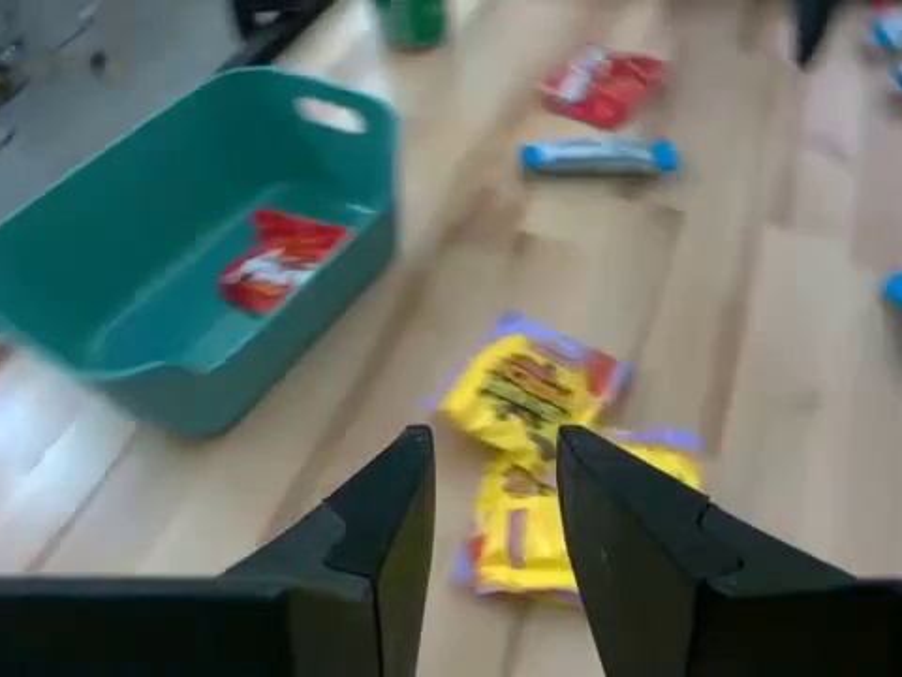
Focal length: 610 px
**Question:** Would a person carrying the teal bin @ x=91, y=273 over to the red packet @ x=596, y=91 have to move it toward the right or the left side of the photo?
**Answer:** right

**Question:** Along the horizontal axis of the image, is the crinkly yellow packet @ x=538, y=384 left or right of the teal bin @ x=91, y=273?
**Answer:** right

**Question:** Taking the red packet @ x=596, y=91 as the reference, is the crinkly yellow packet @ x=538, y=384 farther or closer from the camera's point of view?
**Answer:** closer

